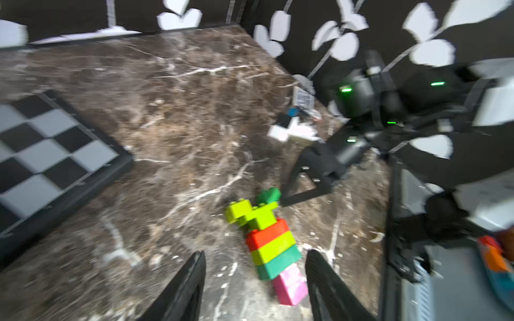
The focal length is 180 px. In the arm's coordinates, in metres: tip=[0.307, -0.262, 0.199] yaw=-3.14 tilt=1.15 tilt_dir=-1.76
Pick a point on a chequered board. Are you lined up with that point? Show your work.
Chequered board: pixel (50, 155)
Going straight down, the gripper lands at: (195, 282)
Gap right in the picture ≈ -0.191 m
Gap up in the picture ≈ 0.107 m
Picture right, in the arm's axes = (cos(yaw), sin(yaw)) = (cos(-3.14), sin(-3.14)) = (-1.000, -0.002)
Picture up, in the arm's axes = (-sin(yaw), cos(yaw)) = (0.002, -1.000)
Move = gap right * picture right + gap up * picture up = -0.191 * (-1.000, -0.002) + 0.107 * (0.002, -1.000) = (0.191, -0.107) m
Goal = tip + move = (0.307, -0.262) + (0.191, -0.107) = (0.498, -0.369) m
Length of the move = sqrt(0.191^2 + (-0.107)^2) = 0.219 m
Lined up (within 0.02 m)? 0.219 >= 0.02, so no
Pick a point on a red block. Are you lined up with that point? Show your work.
Red block: pixel (271, 239)
Going straight down, the gripper lands at: (195, 282)
Gap right in the picture ≈ 0.096 m
Gap up in the picture ≈ 0.051 m
Picture right, in the arm's axes = (cos(yaw), sin(yaw)) = (cos(-3.14), sin(-3.14)) = (-1.000, -0.002)
Picture up, in the arm's axes = (-sin(yaw), cos(yaw)) = (0.002, -1.000)
Move = gap right * picture right + gap up * picture up = 0.096 * (-1.000, -0.002) + 0.051 * (0.002, -1.000) = (-0.096, -0.051) m
Goal = tip + move = (0.307, -0.262) + (-0.096, -0.051) = (0.211, -0.313) m
Length of the move = sqrt((-0.096)^2 + (-0.051)^2) = 0.109 m
Lined up (within 0.02 m)? 0.109 >= 0.02, so no
